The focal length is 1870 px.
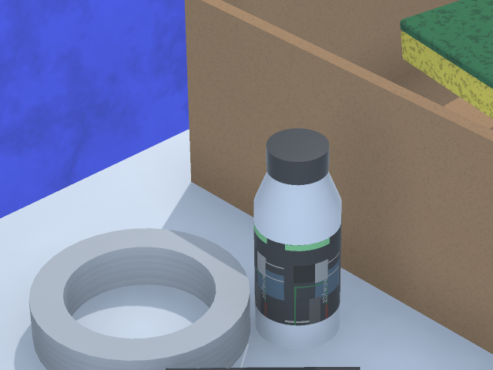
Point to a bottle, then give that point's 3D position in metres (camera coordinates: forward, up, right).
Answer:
[297,243], at (0.893, -0.028, 0.024)

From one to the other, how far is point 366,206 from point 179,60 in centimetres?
61.4

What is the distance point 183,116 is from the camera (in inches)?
61.91

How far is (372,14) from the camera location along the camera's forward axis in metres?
1.102

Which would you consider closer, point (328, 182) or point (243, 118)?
point (328, 182)

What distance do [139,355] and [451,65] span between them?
0.820ft

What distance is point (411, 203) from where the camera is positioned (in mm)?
923

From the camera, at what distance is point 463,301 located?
924mm

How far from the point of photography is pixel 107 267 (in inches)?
37.93

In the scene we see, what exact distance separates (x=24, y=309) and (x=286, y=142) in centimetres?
17.2

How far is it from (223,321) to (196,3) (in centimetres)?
17.9

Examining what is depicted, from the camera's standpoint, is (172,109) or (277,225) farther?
(172,109)

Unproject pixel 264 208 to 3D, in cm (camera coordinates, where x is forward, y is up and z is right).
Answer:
(89.4, -1.1, 0.9)

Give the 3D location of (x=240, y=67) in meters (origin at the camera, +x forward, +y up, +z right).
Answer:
(0.980, 0.061, -0.003)

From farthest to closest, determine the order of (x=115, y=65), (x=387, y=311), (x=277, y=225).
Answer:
(x=115, y=65) > (x=387, y=311) > (x=277, y=225)

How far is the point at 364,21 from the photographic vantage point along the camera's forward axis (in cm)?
109.9

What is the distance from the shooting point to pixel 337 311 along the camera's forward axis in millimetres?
933

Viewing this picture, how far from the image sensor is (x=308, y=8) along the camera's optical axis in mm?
1057
